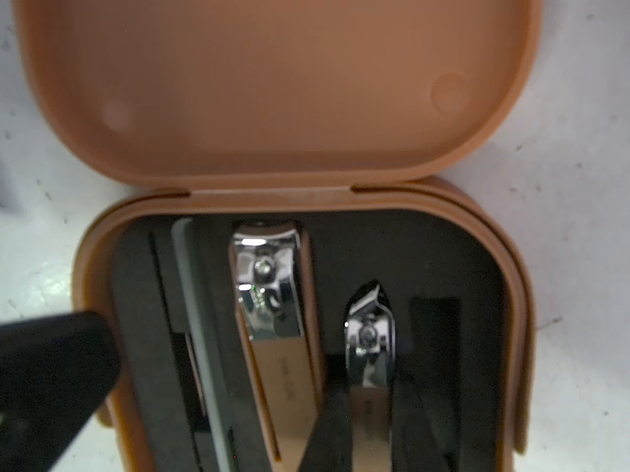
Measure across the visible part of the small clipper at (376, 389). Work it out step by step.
Actual size ~ 1.0 cm
Endpoints: (350, 389), (391, 389)
Size in the image = 391 - 350 = 41 px
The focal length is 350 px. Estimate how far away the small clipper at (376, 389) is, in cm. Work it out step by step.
Distance from the camera = focal length * actual size / size in the image = 350 * 1.0 / 41 = 8.5 cm
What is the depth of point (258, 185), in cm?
7.4
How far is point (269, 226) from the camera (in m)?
0.08
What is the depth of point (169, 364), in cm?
9.3
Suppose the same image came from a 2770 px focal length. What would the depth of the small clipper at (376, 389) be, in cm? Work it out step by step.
Distance from the camera = focal length * actual size / size in the image = 2770 * 1.0 / 41 = 67.6 cm
